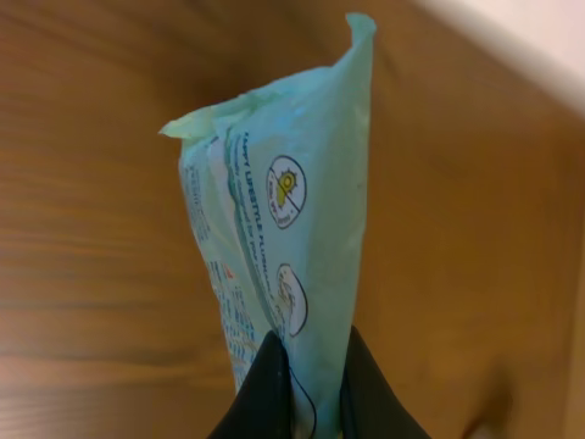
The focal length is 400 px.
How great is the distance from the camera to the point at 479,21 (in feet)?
1.23

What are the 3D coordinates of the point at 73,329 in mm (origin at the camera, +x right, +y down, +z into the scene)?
(-121, 61, 222)

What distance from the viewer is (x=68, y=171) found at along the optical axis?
8.56 inches

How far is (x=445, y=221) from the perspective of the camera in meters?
0.36

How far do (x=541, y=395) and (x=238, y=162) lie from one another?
533mm

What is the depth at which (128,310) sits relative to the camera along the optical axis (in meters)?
0.23

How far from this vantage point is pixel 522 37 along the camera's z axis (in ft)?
1.31

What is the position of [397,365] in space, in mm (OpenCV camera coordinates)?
(92, 127, 342)

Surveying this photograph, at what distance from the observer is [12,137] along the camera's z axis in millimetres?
205

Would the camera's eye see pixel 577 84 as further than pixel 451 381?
Yes

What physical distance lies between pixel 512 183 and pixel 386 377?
0.24 meters

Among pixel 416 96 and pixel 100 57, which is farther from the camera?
pixel 416 96

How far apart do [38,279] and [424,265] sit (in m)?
0.29

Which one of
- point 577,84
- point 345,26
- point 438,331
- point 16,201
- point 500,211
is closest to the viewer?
point 16,201

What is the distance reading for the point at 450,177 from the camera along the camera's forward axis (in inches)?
14.35

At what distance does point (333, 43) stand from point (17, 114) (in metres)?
0.21

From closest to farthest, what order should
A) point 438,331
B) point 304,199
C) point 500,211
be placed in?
point 304,199, point 438,331, point 500,211

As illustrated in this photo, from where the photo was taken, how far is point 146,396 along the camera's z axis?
0.24 meters

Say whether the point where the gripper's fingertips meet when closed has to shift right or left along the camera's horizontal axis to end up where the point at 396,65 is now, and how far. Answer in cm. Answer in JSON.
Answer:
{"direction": "right", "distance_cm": 8.4}

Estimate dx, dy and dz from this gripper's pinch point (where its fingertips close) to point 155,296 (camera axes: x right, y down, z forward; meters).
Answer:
(-0.086, 0.013, 0.148)

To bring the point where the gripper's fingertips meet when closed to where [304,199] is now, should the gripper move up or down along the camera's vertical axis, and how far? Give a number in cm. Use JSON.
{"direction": "up", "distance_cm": 3.8}

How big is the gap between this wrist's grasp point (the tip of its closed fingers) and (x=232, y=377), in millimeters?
193

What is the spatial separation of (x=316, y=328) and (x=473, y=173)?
360mm

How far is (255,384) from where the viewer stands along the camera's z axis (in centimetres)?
6.6

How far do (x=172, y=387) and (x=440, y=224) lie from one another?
0.26 metres

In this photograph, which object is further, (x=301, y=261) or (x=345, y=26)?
(x=345, y=26)

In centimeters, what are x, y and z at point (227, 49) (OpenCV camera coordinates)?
(-4.2, -11.0, 25.6)
